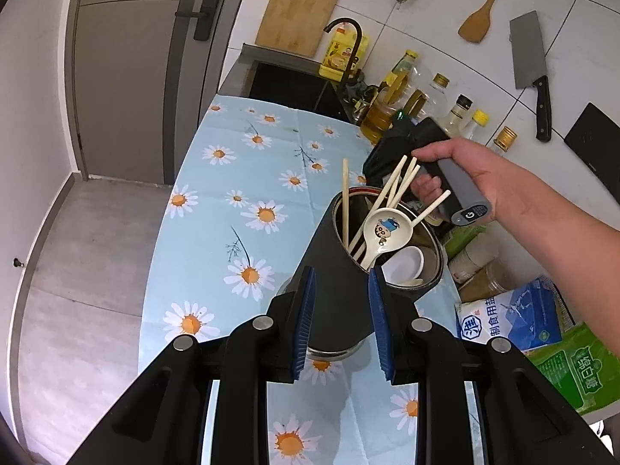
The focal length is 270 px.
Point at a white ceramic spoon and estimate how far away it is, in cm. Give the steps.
Position in the image: (388, 228)
Edges: (368, 215), (390, 251)
Size in pixels = √((390 − 368)² + (251 − 215)²) = 42 px
Real size ≈ 3.9 cm
Depth = focal length × real size ÷ size in pixels = 270 × 3.9 ÷ 42 = 25.1 cm
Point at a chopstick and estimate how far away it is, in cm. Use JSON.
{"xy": [346, 209], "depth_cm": 21.5}
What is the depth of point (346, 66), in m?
0.978
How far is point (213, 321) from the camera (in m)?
0.243
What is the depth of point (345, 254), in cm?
17.2
